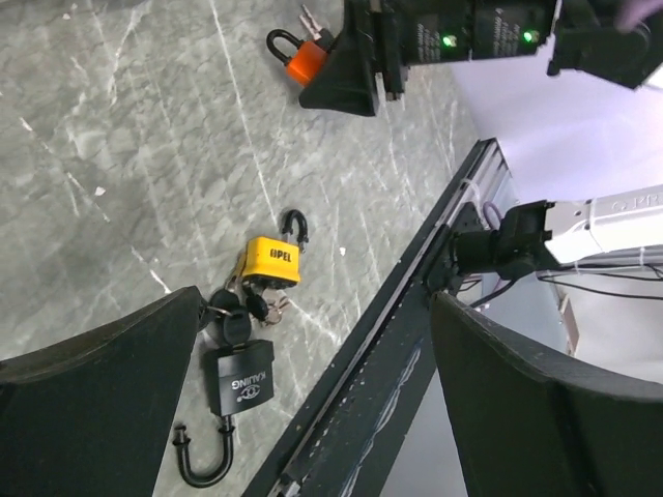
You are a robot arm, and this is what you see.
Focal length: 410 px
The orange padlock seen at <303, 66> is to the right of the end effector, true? No.
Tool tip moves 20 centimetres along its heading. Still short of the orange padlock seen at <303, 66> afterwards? Yes.
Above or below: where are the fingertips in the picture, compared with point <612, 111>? Below.
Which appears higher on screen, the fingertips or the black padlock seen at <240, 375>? The fingertips.
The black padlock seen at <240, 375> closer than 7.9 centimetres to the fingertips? No.
